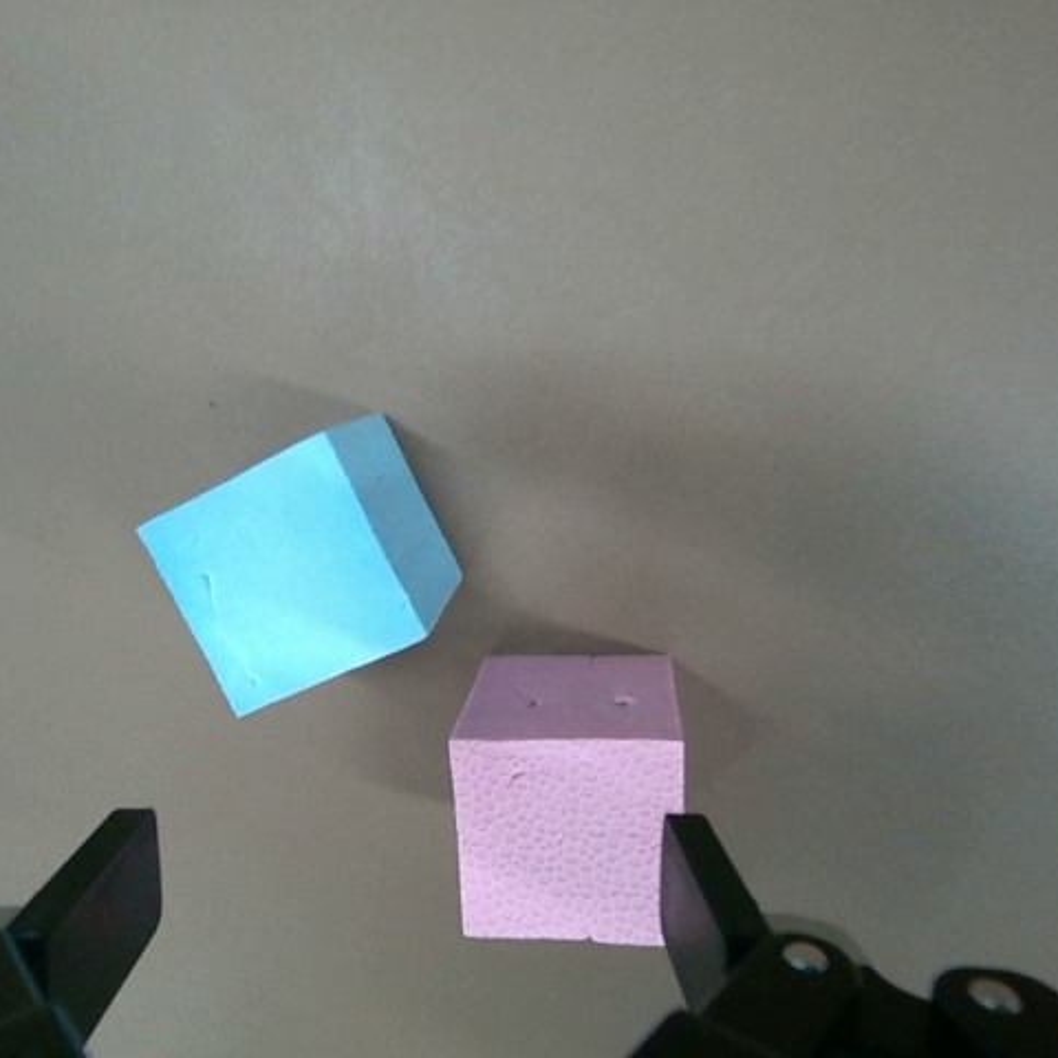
With y measured downward from the top of the image, whose center has the higher y number, the light blue block seen at (294, 567) or the pink block seen at (567, 799)?
The pink block
Project the centers of the light blue block seen at (294, 567) and the pink block seen at (567, 799) onto the image's horizontal axis. Which end of the resulting interval, right or left, comes from the pink block seen at (567, 799)?
Right
Sorting the image centre and the light blue block seen at (294, 567) by x descending, which comes first, the object or the centre?
The centre
